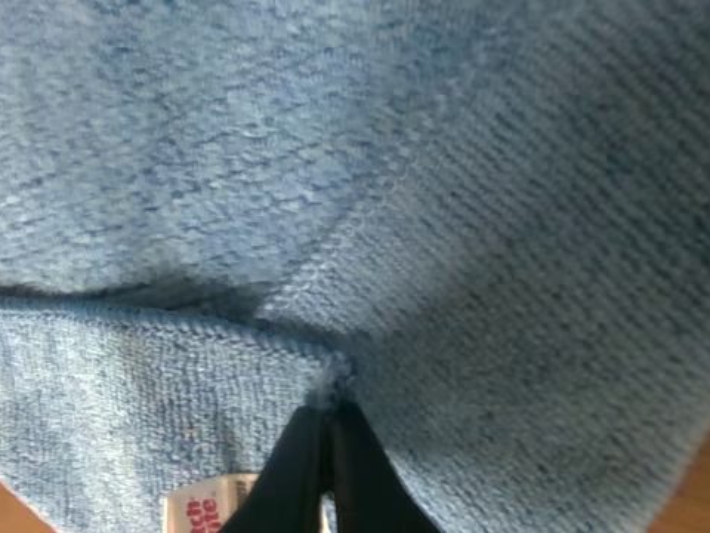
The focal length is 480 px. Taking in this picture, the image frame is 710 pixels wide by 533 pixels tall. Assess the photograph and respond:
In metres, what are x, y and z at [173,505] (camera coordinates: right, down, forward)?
(-0.045, 0.060, 0.116)

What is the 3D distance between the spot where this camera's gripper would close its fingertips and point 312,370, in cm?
1.4

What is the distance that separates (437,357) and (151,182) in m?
0.07

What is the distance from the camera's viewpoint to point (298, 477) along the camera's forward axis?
2.53 inches

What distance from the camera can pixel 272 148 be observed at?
0.09m

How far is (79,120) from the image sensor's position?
9.7 centimetres

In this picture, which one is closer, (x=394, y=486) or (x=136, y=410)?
(x=394, y=486)

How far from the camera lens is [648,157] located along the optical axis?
7.9cm

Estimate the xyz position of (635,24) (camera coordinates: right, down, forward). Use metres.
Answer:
(0.041, -0.035, 0.073)

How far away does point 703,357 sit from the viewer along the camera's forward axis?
84 mm

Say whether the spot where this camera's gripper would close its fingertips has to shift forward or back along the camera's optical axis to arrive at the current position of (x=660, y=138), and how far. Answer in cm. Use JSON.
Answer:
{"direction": "back", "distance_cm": 1.7}

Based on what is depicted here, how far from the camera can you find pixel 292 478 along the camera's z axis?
0.06 meters

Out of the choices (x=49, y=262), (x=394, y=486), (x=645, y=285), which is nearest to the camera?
(x=394, y=486)

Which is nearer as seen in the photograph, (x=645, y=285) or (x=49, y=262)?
(x=645, y=285)

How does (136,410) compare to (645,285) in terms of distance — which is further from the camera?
(136,410)

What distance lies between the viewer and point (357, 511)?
57mm

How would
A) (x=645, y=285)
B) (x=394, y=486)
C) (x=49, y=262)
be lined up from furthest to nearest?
(x=49, y=262), (x=645, y=285), (x=394, y=486)

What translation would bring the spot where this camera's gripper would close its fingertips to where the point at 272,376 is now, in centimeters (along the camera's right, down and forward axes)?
(-1.0, -1.1, 0.8)

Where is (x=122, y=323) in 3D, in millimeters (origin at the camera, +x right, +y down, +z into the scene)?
(-54, 13, 106)

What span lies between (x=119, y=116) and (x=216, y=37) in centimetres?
2.7

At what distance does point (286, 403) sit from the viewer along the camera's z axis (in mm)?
104

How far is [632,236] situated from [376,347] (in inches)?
1.93

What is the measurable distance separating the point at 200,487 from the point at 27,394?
53 millimetres

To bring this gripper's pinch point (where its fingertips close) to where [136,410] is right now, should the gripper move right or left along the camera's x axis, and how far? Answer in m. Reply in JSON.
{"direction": "left", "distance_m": 0.045}

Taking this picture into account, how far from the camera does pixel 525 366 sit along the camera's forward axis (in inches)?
3.65

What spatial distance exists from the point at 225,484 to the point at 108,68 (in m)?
0.10

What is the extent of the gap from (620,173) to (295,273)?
0.196 feet
